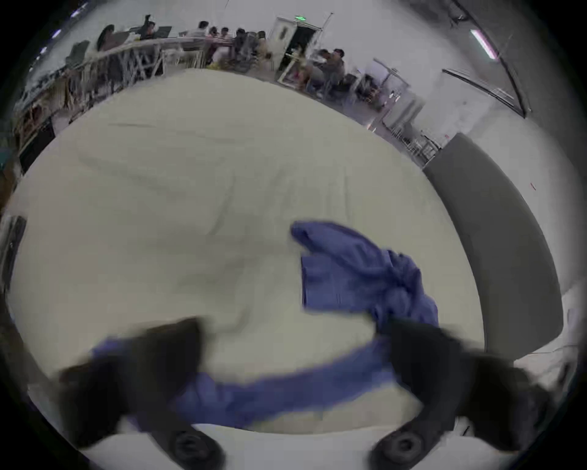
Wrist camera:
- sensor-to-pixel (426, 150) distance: 4716 mm.
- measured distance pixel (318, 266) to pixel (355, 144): 611 mm.
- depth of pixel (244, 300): 195 mm.
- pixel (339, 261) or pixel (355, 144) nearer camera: Pixel (339, 261).
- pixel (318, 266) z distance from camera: 257 mm.
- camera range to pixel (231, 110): 435 mm.
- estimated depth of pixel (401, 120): 4344 mm.
